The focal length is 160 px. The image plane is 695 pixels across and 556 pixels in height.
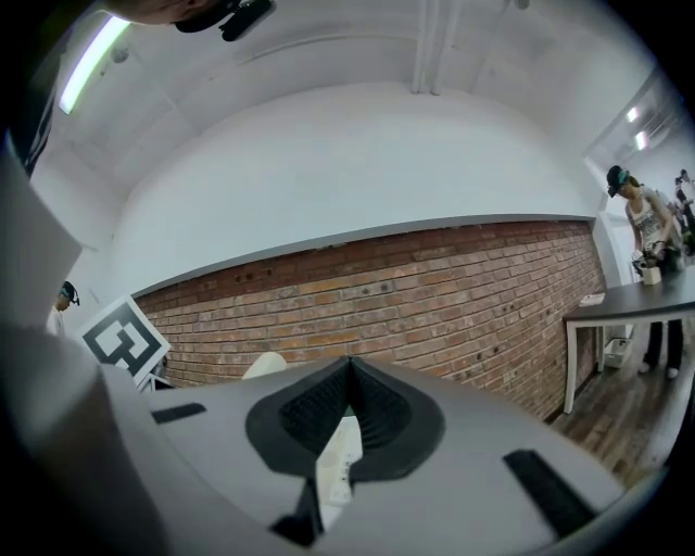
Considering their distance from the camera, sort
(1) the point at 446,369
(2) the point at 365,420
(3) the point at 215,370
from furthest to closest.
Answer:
(3) the point at 215,370 → (1) the point at 446,369 → (2) the point at 365,420

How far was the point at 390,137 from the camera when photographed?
78.4 cm

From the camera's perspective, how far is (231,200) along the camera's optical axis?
0.747 meters

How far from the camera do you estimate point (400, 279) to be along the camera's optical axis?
2.404ft

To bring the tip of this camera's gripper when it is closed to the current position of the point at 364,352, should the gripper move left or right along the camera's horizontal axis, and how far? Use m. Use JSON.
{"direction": "right", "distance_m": 0.069}

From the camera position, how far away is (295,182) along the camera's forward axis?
2.403 ft

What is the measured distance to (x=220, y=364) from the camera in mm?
683

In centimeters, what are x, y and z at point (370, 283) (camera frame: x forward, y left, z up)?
(73.6, -9.5, -3.1)

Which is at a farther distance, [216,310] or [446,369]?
[216,310]

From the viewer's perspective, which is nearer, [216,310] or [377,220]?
[377,220]

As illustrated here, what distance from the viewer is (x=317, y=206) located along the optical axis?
686mm

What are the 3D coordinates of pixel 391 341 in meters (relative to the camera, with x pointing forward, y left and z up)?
(0.673, -0.180, -0.280)

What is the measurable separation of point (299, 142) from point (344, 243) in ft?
2.382

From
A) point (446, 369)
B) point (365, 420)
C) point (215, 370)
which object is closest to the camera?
point (365, 420)

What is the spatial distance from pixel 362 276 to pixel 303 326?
1.153 ft

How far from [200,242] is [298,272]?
0.593 metres

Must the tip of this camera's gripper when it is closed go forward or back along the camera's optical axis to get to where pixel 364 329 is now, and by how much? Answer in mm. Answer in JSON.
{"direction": "forward", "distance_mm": 585}

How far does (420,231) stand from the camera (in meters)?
0.780

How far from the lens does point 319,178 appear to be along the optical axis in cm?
72.7

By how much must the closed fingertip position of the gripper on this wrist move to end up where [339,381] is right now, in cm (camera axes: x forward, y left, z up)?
(-1.6, 0.0, -1.1)

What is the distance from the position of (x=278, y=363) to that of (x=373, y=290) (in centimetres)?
56.5

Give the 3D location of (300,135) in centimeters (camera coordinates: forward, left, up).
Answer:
(84.0, 32.1, 91.9)

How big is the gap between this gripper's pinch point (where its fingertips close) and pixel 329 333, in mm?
627

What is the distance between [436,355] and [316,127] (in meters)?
1.487

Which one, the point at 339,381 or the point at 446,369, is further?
the point at 446,369

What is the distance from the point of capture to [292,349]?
68.9 cm

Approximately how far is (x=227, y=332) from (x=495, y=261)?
149.2 centimetres
